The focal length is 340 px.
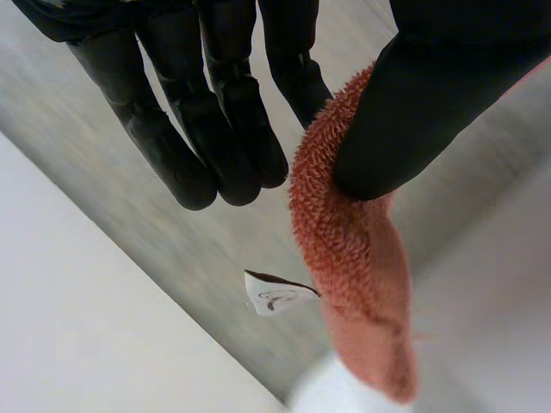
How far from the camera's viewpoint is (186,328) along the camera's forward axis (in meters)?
0.564

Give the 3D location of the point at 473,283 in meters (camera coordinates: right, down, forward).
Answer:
(0.273, 0.103, 0.463)

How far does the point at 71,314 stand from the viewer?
0.471 metres

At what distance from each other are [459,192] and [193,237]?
45.4 cm

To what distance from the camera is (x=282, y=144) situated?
550 mm

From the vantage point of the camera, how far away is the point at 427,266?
0.576 m

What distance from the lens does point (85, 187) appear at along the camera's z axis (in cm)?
57.6

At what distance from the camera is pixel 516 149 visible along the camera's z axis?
0.552m

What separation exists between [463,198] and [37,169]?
2.402 feet

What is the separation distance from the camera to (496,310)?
0.402 meters

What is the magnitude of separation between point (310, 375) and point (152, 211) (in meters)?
0.396

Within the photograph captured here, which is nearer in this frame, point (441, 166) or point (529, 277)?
point (529, 277)

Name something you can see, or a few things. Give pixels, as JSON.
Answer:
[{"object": "small white tag", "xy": [275, 297]}]

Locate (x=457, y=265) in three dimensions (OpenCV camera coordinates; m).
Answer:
(0.281, 0.087, 0.521)

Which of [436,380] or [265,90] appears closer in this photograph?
[436,380]

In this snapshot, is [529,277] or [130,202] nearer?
[529,277]

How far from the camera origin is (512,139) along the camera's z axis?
0.551 metres

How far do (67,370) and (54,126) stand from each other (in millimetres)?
389
